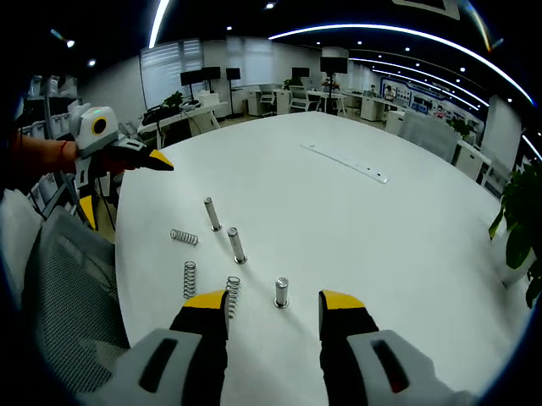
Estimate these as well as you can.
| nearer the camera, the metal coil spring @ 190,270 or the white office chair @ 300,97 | metal coil spring |
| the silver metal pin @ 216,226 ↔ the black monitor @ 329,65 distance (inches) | 147.7 |
